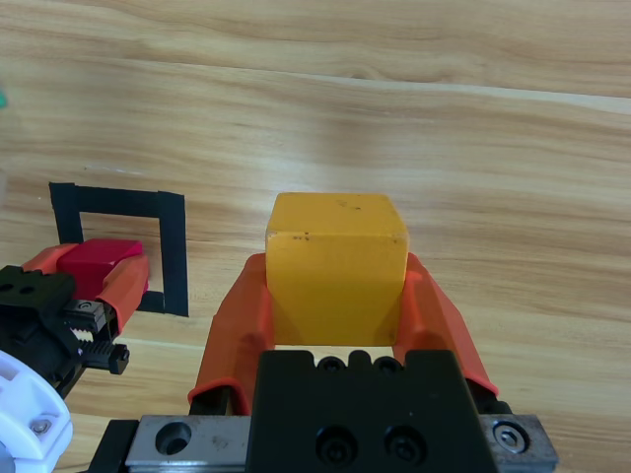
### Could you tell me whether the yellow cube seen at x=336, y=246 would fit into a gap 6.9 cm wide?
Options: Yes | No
Yes

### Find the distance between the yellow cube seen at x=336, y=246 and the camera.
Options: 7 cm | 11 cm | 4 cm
11 cm

